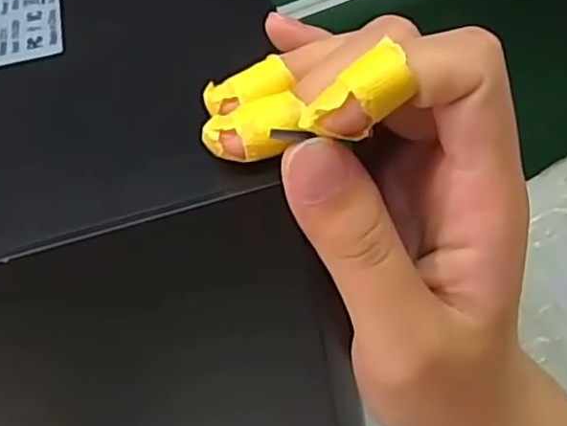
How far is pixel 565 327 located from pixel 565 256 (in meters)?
0.068

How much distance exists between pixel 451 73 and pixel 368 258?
4.5 cm

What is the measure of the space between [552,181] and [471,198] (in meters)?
0.468

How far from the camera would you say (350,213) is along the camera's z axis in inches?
5.93

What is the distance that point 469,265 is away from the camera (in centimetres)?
16.4

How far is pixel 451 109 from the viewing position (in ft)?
0.485

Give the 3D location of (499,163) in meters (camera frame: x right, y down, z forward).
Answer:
(0.051, -0.011, 0.154)

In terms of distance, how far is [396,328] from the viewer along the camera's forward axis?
6.27 inches

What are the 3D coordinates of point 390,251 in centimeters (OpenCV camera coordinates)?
(2.4, 0.8, 15.4)

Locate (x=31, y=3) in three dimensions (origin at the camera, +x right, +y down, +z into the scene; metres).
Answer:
(-0.074, -0.064, 0.218)

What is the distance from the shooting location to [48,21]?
211 millimetres

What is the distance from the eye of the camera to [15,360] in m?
0.442

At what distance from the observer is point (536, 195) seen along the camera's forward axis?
1.899 feet

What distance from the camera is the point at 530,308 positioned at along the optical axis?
51.9 cm

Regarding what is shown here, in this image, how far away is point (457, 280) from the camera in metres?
0.167
